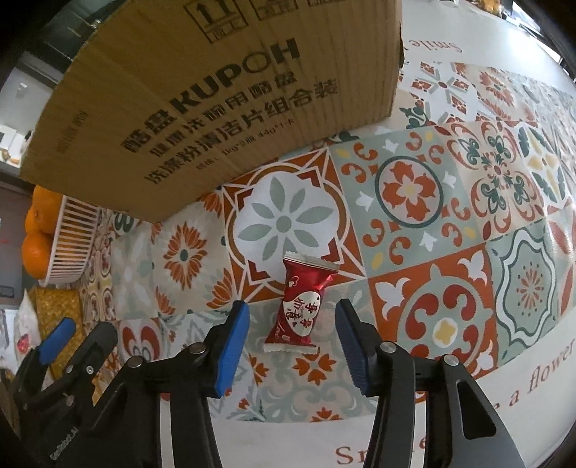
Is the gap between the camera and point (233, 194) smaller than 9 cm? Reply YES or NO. NO
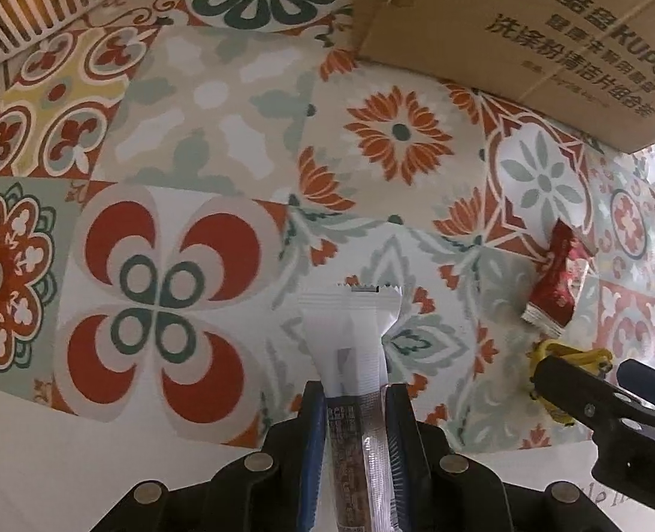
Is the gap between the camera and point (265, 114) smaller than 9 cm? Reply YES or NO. NO
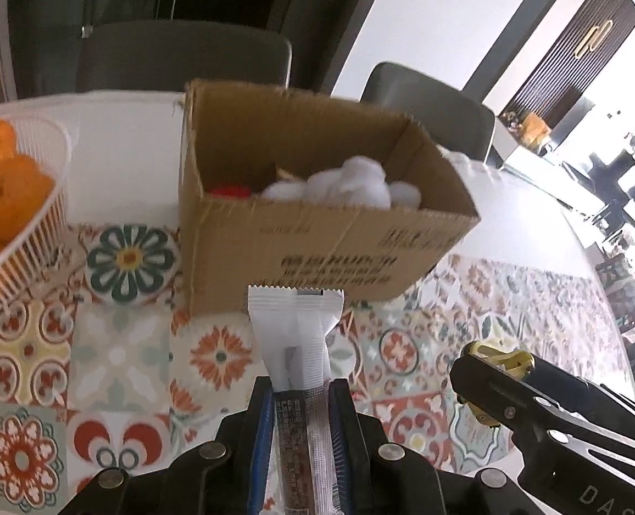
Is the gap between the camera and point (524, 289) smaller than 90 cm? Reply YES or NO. YES
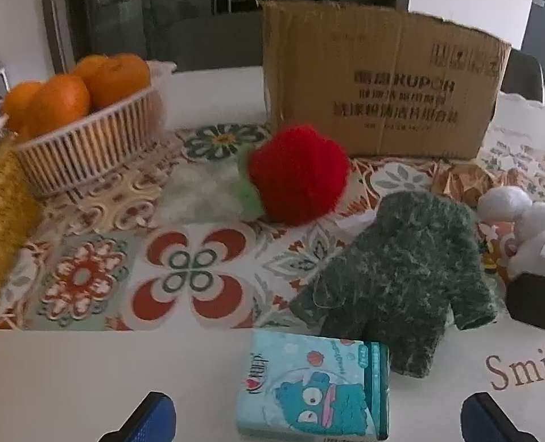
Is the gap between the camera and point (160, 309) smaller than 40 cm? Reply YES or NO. YES
